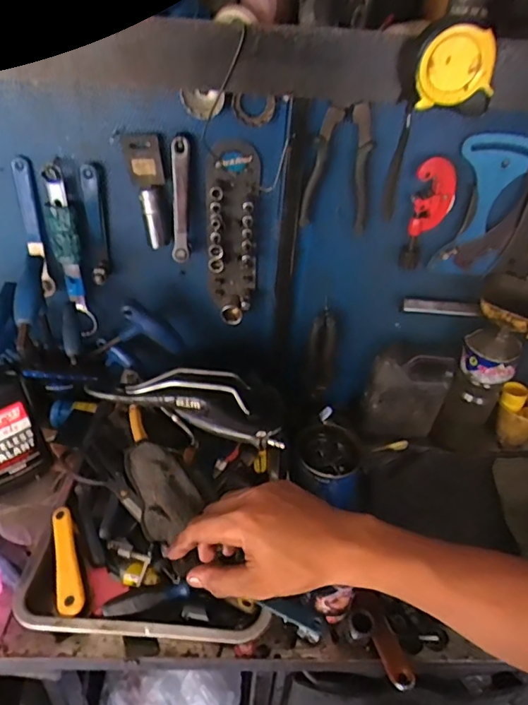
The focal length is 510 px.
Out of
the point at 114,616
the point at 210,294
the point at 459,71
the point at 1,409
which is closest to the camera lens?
the point at 459,71

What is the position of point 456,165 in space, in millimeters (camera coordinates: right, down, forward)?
(253, -246, 667)

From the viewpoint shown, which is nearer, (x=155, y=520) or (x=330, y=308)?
(x=155, y=520)

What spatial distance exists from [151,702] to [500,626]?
867 millimetres

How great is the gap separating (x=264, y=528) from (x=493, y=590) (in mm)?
182

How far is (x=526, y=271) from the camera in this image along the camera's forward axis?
75.9cm

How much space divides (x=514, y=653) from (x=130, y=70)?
0.684m

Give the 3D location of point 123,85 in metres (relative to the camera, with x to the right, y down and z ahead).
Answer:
(-0.167, -0.316, 0.601)

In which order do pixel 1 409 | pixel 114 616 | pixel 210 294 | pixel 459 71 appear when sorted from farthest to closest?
pixel 210 294 → pixel 1 409 → pixel 114 616 → pixel 459 71

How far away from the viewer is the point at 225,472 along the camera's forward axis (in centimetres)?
70.0

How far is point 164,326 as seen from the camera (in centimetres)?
73.3

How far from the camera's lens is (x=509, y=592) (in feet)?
1.267

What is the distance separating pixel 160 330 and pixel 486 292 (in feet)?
1.619

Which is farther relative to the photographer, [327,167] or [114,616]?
[327,167]

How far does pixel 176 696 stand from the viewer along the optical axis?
1002 mm

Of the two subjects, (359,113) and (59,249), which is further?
(59,249)

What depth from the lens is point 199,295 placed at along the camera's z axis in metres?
0.778

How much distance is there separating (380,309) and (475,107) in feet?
1.321

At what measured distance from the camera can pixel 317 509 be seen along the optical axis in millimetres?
412

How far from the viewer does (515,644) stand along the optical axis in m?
0.386

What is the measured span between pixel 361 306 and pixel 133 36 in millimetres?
459

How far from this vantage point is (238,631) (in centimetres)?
55.2

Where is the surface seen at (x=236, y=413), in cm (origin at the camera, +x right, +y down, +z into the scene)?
(-3.6, 8.0, 66.4)
